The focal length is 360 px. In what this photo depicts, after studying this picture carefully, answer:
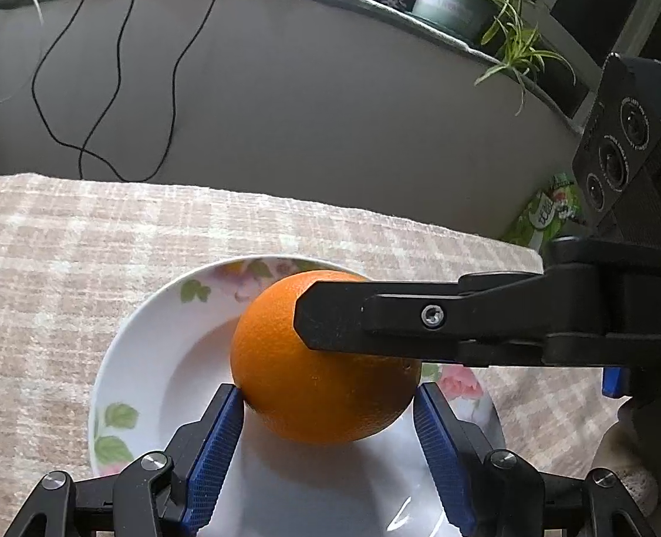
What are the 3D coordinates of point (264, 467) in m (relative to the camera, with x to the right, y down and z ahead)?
(-0.028, 0.082, 0.131)

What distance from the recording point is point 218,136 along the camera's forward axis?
51.0 centimetres

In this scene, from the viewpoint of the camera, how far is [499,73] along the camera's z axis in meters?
0.538

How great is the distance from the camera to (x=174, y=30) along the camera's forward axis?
363 millimetres

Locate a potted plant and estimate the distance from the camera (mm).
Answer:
[459,6], 477 mm

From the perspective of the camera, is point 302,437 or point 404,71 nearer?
point 302,437

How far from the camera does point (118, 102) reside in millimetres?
402

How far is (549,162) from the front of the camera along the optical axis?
73.0 cm

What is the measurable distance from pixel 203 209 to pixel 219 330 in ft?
0.398

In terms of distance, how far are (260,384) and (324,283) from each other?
0.040 metres

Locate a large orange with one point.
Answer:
[312,375]

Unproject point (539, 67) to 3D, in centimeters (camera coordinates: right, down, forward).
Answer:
(30.2, -30.1, 40.4)

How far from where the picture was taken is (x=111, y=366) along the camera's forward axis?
0.111 metres

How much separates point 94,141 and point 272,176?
29.9cm

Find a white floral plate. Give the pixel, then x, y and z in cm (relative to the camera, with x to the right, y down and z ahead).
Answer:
(142, 352), at (-7.3, 3.2, 12.5)

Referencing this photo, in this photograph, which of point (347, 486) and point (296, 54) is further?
point (296, 54)

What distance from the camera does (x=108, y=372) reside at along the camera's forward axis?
10.9 cm

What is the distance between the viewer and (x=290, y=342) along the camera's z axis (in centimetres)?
10.3

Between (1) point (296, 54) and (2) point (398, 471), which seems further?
(1) point (296, 54)

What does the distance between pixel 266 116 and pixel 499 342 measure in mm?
523
